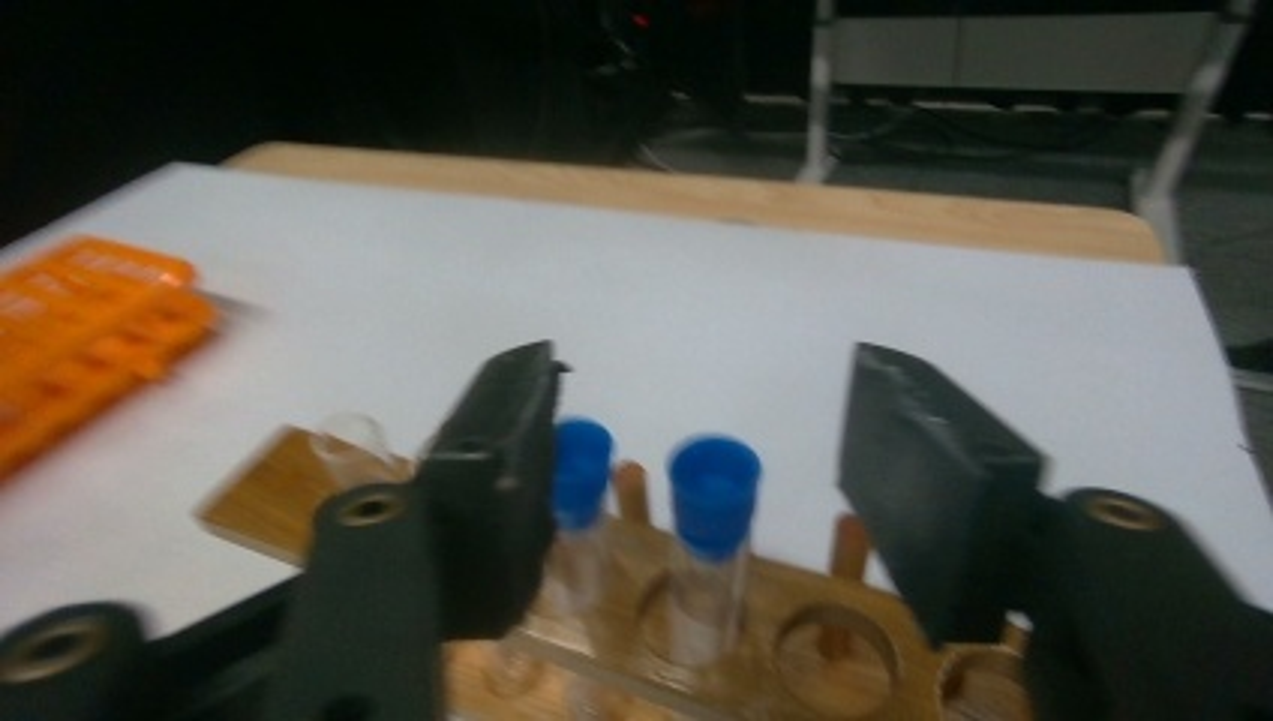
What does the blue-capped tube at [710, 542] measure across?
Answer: Around 0.014 meters, I'd say.
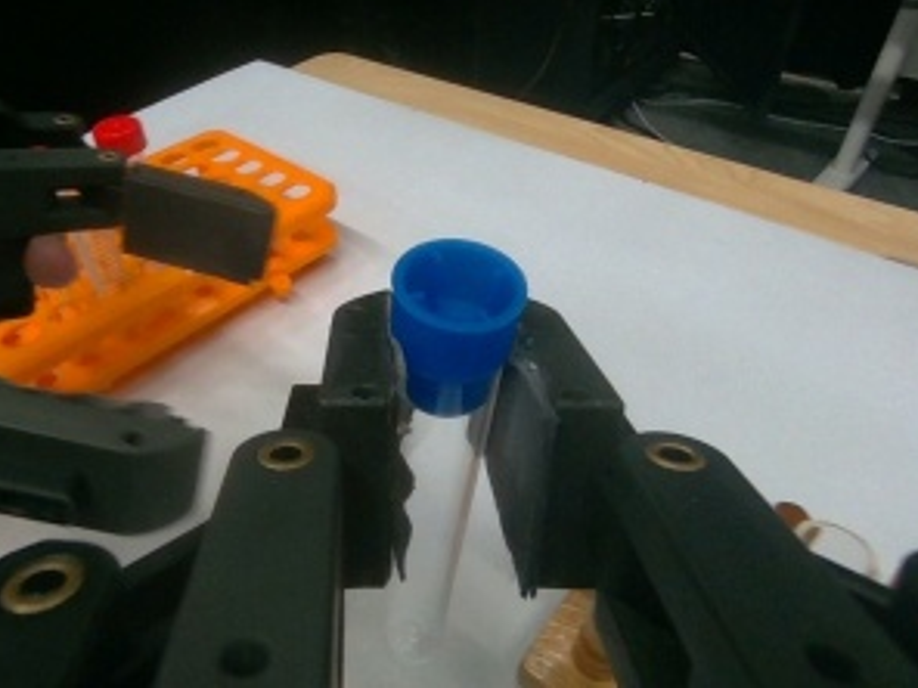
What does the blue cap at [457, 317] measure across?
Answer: Around 0.013 meters, I'd say.
